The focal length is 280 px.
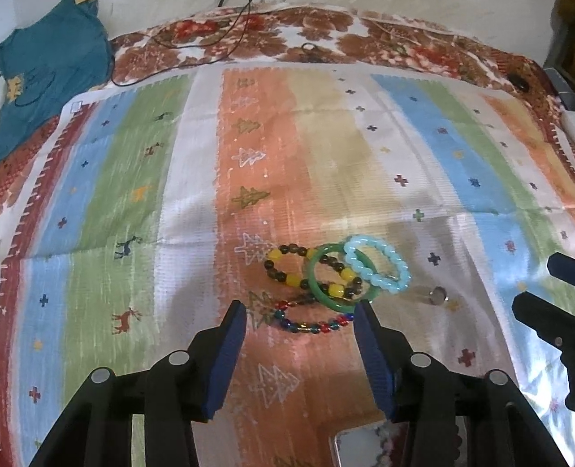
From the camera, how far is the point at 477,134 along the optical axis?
1.409ft

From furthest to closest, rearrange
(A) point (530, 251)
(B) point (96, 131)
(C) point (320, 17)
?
1. (C) point (320, 17)
2. (B) point (96, 131)
3. (A) point (530, 251)

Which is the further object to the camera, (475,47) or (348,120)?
(475,47)

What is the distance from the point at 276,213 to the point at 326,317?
12.6cm

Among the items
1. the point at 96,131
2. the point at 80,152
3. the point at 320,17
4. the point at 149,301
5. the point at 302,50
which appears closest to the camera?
the point at 149,301

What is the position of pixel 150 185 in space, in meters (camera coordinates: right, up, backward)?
(-0.175, 0.062, -0.318)

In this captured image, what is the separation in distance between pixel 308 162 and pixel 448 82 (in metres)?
0.54

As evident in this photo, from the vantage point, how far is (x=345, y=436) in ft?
0.59

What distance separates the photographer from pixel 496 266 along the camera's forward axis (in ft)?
0.88

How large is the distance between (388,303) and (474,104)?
1.924 feet

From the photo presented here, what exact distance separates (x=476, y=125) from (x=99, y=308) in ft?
2.31

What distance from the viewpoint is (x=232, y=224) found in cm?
29.3

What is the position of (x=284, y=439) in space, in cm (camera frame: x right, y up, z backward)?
(-0.4, -16.6, -17.7)

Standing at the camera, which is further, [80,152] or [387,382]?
[80,152]

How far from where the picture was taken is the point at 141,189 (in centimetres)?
31.4

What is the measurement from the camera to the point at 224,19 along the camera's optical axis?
0.62m

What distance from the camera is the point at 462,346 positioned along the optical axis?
0.22 metres

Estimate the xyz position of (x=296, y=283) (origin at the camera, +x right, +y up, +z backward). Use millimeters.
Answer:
(9, -48, -259)

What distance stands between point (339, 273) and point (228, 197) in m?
0.15

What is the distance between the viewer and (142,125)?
1.277 ft

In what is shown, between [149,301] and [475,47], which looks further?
[475,47]

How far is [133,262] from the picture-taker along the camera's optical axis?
25.8cm

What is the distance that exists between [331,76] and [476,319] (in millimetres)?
502
